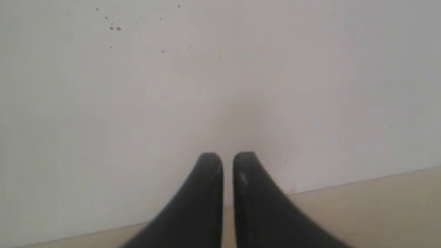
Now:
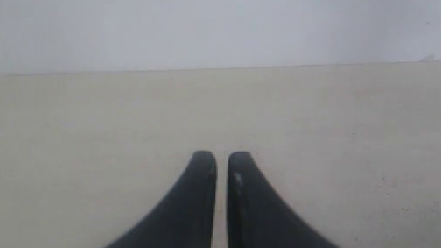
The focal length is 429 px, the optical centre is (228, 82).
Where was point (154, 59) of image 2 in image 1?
[11, 233]
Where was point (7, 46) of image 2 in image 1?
out of view
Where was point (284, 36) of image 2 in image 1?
[153, 194]
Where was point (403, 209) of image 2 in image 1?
out of view
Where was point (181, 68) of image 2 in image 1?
[43, 239]
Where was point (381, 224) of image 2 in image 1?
out of view
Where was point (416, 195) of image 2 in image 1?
out of view
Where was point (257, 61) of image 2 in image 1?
[126, 221]
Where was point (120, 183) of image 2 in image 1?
out of view
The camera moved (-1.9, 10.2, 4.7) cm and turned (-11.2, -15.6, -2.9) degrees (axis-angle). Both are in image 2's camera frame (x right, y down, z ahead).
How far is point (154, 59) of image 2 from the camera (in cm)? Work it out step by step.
Same point in image 1: (11, 233)
Lens distortion: small
With the camera's turn undone = (11, 233) rotated by (11.2, 15.6, 2.9) degrees = (145, 127)
Parallax in y = 127 − 59 = 68 px
Pixels from centre = 127 − 82 = 45 px
Depth = (focal length × move down − pixels from centre × move ahead) / parallax = (429 × 10.2 − 45 × 4.7) / 68 = (4375.8 − 211.5) / 68 = 4164.3 / 68 = 61.2 cm
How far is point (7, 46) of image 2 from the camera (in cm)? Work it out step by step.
Same point in image 1: out of view, so can't triangulate
Estimated depth ≈ 59.6 cm
